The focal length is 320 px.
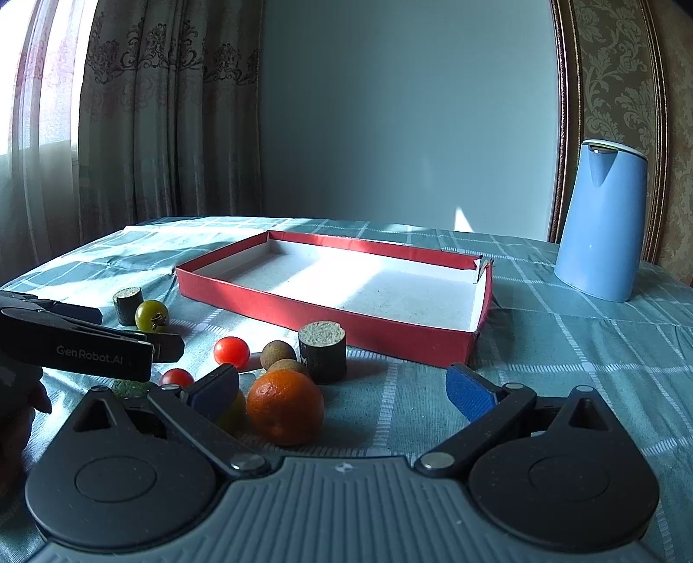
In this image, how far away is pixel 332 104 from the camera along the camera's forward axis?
1.14 m

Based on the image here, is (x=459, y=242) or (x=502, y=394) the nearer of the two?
(x=502, y=394)

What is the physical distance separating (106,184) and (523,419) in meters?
1.19

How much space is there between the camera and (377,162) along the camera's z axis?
1.15 meters

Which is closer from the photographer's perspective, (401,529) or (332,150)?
(401,529)

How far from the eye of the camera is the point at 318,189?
1294 mm

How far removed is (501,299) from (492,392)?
0.29 metres

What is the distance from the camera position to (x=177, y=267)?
13.14 inches

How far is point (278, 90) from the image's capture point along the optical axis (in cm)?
121.0

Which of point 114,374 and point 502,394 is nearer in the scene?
point 502,394

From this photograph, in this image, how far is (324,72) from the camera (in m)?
1.10

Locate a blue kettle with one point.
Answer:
[602,221]

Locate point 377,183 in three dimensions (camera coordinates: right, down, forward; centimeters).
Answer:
(13.2, -39.4, 117.3)

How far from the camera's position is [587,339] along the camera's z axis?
0.26m

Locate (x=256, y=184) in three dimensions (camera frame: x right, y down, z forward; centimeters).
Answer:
(-39.5, -47.5, 139.3)

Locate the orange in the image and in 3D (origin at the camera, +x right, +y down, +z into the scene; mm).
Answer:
[285,407], at (-30, 61, 158)

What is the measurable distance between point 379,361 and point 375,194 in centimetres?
103.5

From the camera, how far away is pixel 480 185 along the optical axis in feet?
3.29

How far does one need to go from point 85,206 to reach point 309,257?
0.83 metres
